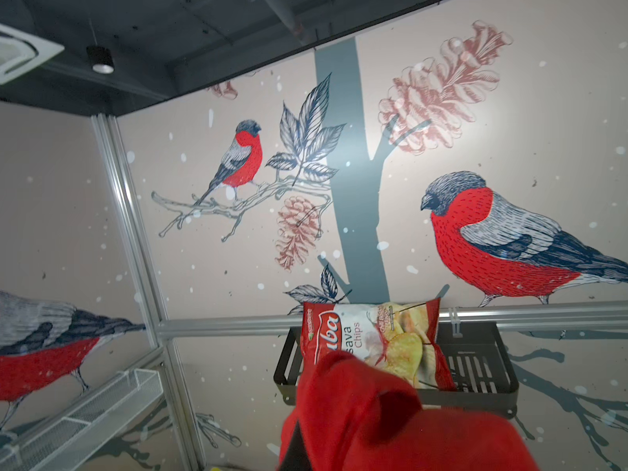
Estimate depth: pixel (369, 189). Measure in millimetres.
546 millimetres.

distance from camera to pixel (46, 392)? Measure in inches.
21.7 inches.

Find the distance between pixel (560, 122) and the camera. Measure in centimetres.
41.4 centimetres.

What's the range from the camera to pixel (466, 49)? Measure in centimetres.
44.4 centimetres.

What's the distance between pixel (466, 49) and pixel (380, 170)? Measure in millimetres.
241 millimetres.

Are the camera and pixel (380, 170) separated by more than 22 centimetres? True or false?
True.

